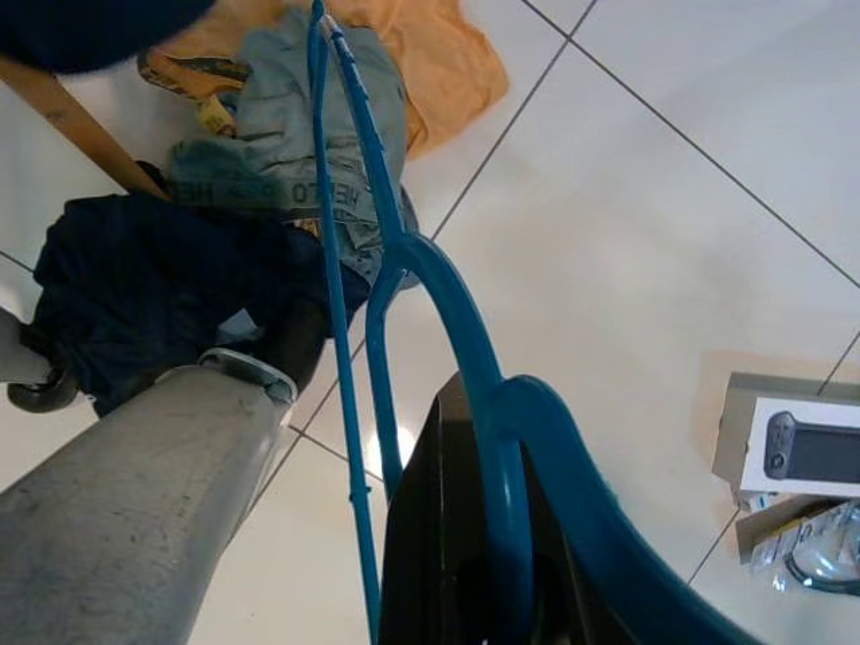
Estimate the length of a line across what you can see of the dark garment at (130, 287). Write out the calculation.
Physical size ≈ 25.1 cm
Endpoints: (38, 330), (272, 222)
Size in pixels = √((272 - 38)² + (330 - 222)²) = 258 px
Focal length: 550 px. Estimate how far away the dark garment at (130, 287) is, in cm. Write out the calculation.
Distance = focal length · physical size / size in pixels = 550 · 25.1 / 258 = 53.5 cm
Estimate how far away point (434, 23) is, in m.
0.61
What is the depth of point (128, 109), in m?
0.59
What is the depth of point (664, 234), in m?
0.70
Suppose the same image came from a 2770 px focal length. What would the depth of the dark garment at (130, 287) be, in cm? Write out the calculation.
Distance = focal length · physical size / size in pixels = 2770 · 25.1 / 258 = 269.5 cm
